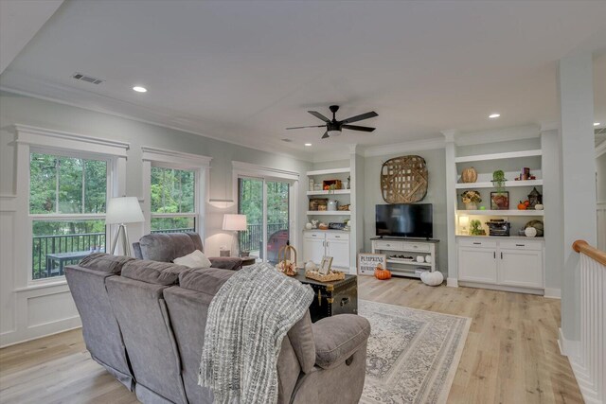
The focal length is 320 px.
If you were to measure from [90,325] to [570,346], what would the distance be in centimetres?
395

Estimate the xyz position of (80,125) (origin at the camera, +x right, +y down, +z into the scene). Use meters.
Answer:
(-2.56, -0.88, 3.70)

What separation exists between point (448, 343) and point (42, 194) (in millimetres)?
4479

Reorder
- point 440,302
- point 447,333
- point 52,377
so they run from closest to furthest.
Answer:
point 52,377, point 447,333, point 440,302

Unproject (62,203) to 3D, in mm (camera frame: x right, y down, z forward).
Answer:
(-2720, 21, 3631)

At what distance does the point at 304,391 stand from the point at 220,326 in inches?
19.5

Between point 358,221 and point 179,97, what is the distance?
414 centimetres

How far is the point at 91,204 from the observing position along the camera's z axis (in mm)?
3857

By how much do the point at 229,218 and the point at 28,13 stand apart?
11.3 ft

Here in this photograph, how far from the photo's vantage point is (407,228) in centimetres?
609

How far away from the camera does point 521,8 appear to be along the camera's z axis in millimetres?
2152

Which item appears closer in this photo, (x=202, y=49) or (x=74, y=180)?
(x=202, y=49)

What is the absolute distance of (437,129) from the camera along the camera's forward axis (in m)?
5.28

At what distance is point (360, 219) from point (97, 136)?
4.77m

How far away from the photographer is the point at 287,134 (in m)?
5.62

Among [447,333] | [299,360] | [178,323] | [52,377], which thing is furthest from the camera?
[447,333]

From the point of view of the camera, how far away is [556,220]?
4.71 meters

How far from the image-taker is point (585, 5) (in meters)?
2.13

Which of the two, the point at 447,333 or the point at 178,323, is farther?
the point at 447,333

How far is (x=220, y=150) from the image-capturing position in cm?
535

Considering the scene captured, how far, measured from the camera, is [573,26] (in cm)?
239

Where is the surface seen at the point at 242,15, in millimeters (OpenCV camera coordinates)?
(-414, -1284, 2215)

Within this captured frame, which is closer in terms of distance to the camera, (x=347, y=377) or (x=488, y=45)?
(x=347, y=377)
